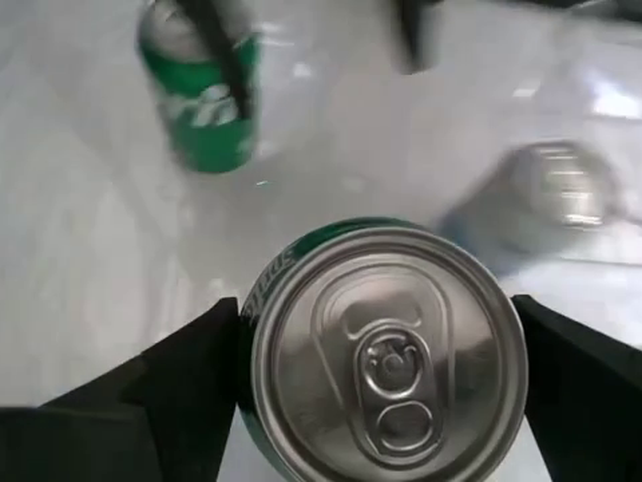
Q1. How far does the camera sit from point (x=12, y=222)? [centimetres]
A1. Approximately 29.3 cm.

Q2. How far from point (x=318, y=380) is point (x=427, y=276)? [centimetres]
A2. Just about 2.9 cm.

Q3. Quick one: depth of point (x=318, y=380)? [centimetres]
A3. Point (x=318, y=380) sits about 8.1 cm away.

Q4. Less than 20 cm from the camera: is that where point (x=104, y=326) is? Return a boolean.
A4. False

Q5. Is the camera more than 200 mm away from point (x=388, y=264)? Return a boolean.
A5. False

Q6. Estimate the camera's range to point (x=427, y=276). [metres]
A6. The depth is 0.086 m.

